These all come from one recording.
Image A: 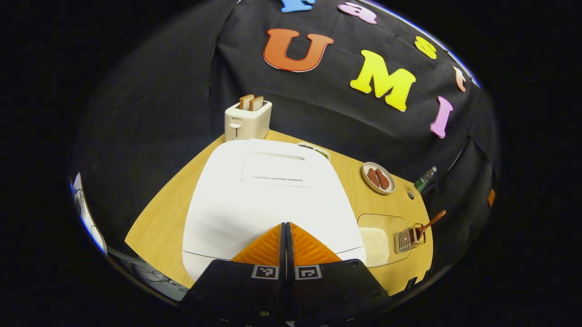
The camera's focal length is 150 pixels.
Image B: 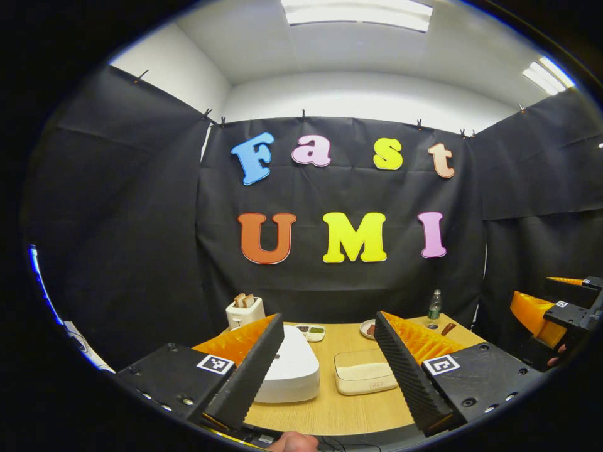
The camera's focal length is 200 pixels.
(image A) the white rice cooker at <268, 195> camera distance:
18.5 cm
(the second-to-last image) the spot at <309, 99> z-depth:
62.1 cm
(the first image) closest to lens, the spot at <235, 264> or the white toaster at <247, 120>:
the spot at <235, 264>
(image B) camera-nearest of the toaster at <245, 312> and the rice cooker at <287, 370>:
the rice cooker
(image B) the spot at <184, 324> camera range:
80.8 cm
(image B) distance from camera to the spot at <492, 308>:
63.5 cm
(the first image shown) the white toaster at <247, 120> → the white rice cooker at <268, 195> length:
30.6 cm
